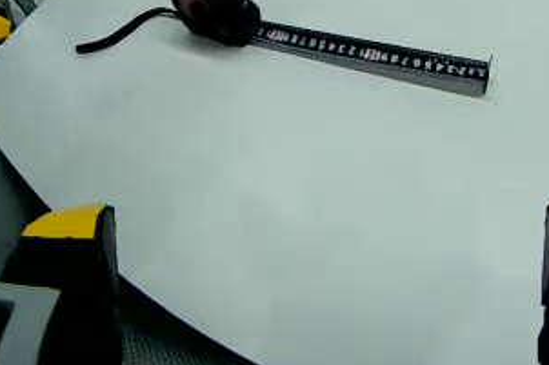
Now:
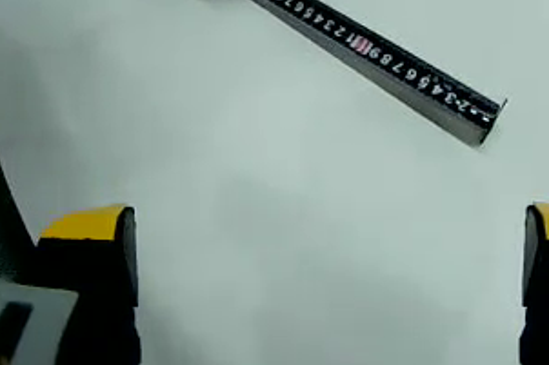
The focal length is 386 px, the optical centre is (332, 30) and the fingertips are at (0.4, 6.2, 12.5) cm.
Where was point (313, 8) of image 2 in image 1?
[324, 40]
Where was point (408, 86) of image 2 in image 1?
[417, 71]
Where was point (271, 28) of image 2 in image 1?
[295, 64]
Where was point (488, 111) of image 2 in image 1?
[481, 68]
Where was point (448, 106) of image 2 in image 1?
[451, 75]
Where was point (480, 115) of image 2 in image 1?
[477, 73]
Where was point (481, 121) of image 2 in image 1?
[479, 77]
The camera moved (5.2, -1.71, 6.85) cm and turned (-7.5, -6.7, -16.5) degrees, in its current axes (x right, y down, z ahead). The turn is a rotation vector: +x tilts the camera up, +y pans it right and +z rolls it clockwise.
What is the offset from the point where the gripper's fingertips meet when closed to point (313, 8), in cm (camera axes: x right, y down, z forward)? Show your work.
Match in image 1: (324, 40)
Lens distortion: small
Without the rotation = (324, 40) rotated by (7.5, 6.7, 16.5) degrees = (374, -6)
Parallax in x = 374 - 313 = 61 px
Pixels from centre = 374 - 332 = 42 px
Depth = (focal length * move right - pixels from centre * move ahead) / parallax = (386 * 5.2 - 42 * 6.85) / 61 = (2007.2 - 287.7) / 61 = 1719.5 / 61 = 28.2 cm
Right of the camera = (x - centre x) * depth / focal length = (313 - 332) * 28.2 / 386 = -1.4 cm
Down from the camera = (y - centre y) * depth / focal length = (8 - 30) * 28.2 / 386 = -1.6 cm
Offset = (right, down, depth) - fingertips = (-1.4, -1.6, 28.2) - (0.4, 6.2, 12.5) = (-1.8, -7.8, 15.7) cm
Is that point where the fingertips would close? no
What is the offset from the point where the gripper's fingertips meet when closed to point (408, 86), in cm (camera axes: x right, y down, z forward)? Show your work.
Match in image 1: (417, 71)
Lens distortion: small
Without the rotation = (417, 71) rotated by (7.5, 6.7, 16.5) degrees = (456, 51)
Parallax in x = 456 - 408 = 48 px
Pixels from centre = 456 - 332 = 124 px
Depth = (focal length * move right - pixels from centre * move ahead) / parallax = (386 * 5.2 - 124 * 6.85) / 48 = (2007.2 - 849.4) / 48 = 1157.8 / 48 = 24.1 cm
Right of the camera ~ 4.9 cm
Down from the camera ~ 3.6 cm
Offset = (right, down, depth) - fingertips = (4.9, 3.6, 24.1) - (0.4, 6.2, 12.5) = (4.5, -2.6, 11.6) cm
Is that point where the fingertips would close? no
